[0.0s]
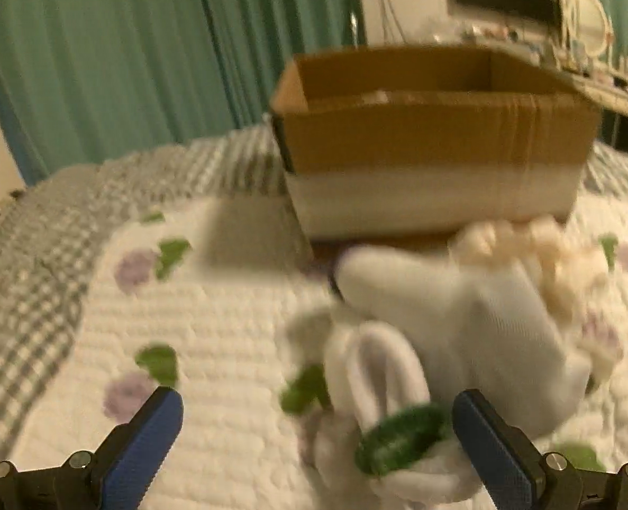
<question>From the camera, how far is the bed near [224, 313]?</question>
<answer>~20.0 cm</answer>
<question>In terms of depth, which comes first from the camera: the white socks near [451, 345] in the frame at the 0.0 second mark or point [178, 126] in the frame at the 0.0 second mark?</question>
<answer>the white socks near [451, 345] in the frame at the 0.0 second mark</answer>
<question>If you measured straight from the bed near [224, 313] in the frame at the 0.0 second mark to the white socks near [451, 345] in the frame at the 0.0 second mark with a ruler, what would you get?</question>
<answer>~14.1 cm</answer>
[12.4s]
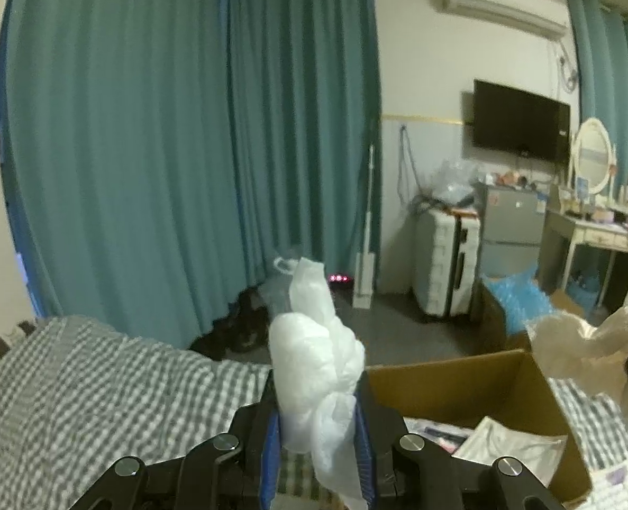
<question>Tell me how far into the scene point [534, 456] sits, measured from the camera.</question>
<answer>~18.9 cm</answer>
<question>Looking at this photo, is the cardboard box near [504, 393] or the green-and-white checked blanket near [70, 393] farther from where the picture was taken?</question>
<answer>the green-and-white checked blanket</answer>
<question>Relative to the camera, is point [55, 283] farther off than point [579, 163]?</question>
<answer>nope</answer>
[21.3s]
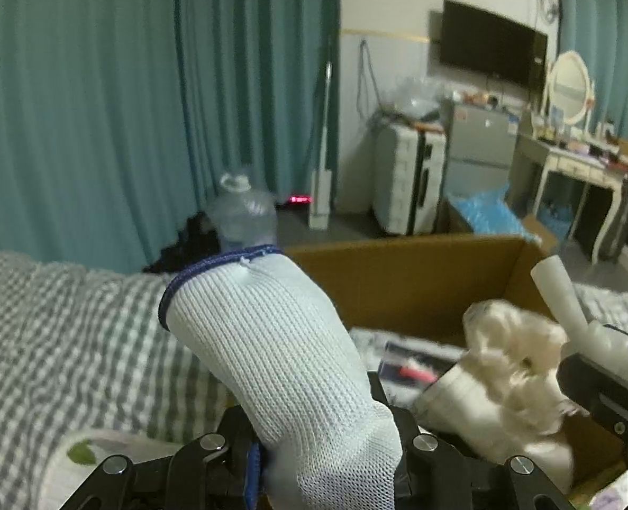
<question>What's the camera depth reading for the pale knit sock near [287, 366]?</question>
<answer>~7.7 cm</answer>
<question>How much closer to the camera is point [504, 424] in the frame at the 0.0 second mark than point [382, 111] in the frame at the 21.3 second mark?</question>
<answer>166.3 cm</answer>
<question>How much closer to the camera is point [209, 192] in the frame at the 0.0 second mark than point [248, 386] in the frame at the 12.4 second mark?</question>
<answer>9.4 cm</answer>
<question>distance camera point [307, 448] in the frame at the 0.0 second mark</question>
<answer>~13.9 cm</answer>
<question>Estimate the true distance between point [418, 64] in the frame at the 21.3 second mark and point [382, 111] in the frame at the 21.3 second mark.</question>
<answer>~37.1 cm</answer>
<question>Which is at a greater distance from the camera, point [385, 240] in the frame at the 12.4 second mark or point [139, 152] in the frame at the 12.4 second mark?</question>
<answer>point [385, 240] in the frame at the 12.4 second mark</answer>
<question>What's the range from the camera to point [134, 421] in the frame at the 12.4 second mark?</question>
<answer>~35.6 cm</answer>
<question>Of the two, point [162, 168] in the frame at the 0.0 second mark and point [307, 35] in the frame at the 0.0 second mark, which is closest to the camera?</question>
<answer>point [162, 168] in the frame at the 0.0 second mark</answer>
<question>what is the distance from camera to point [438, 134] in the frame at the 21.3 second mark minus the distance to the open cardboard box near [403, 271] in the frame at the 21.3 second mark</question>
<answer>~117.5 cm</answer>
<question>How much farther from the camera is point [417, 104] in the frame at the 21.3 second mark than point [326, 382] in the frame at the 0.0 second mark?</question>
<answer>125.8 cm</answer>
